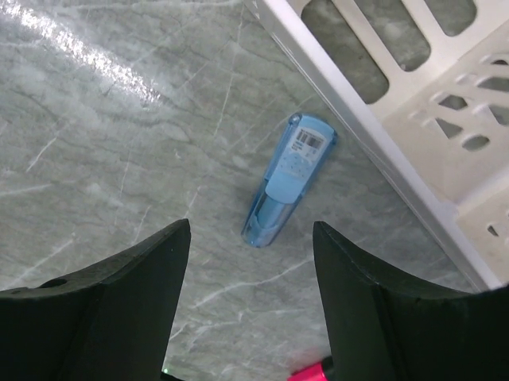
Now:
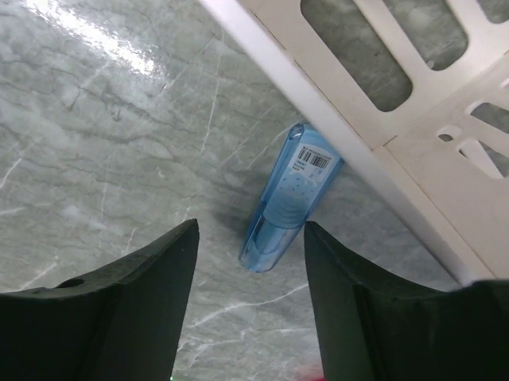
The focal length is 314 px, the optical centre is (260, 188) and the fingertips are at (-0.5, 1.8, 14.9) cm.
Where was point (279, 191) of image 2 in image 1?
[280, 169]
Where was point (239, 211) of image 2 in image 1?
[243, 191]
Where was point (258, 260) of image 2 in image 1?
[259, 235]
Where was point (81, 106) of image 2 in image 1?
[115, 93]
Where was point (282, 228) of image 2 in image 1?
[282, 203]
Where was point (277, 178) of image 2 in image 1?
[278, 158]
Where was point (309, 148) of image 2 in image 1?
[306, 131]
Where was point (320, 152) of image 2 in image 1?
[315, 134]
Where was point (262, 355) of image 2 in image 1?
[258, 338]
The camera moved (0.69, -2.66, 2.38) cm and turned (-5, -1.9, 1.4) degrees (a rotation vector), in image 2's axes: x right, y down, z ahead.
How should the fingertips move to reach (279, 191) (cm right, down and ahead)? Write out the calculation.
Match in image 1: (280, 169)
Lens distortion: small
With the camera's turn undone = (280, 169) rotated by (5, 1.9, -1.4) degrees = (290, 141)
Shift in y = 141 − 191 = -50 px
Pixels from centre = 141 − 188 = -47 px
Depth = (focal length × move down − pixels from centre × move ahead) / shift = (314 × (-2.66) − (-47) × 2.38) / (-50) = (-835.24 − (-111.86)) / (-50) = -723.38 / (-50) = 14.5 cm
Right of the camera = (x − centre x) × depth / focal length = (279 − 260) × 14.5 / 314 = 0.9 cm
Down from the camera = (y − centre y) × depth / focal length = (191 − 188) × 14.5 / 314 = 0.1 cm
From the fingertips = (right, down, depth) − fingertips = (0.9, 0.1, 14.5) − (-0.5, 1.8, 14.9) = (1.4, -1.7, -0.4) cm
Between the fingers? maybe
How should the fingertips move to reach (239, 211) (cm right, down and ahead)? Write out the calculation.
Match in image 1: (243, 191)
Lens distortion: small
With the camera's turn undone = (243, 191) rotated by (5, 1.9, -1.4) degrees = (253, 164)
Shift in y = 164 − 211 = -47 px
Pixels from centre = 164 − 188 = -24 px
Depth = (focal length × move down − pixels from centre × move ahead) / shift = (314 × (-2.66) − (-24) × 2.38) / (-47) = (-835.24 − (-57.12)) / (-47) = -778.12 / (-47) = 16.6 cm
Right of the camera = (x − centre x) × depth / focal length = (239 − 260) × 16.6 / 314 = -1.1 cm
Down from the camera = (y − centre y) × depth / focal length = (211 − 188) × 16.6 / 314 = 1.2 cm
From the fingertips = (right, down, depth) − fingertips = (-1.1, 1.2, 16.6) − (-0.5, 1.8, 14.9) = (-0.6, -0.6, 1.7) cm
Between the fingers? no
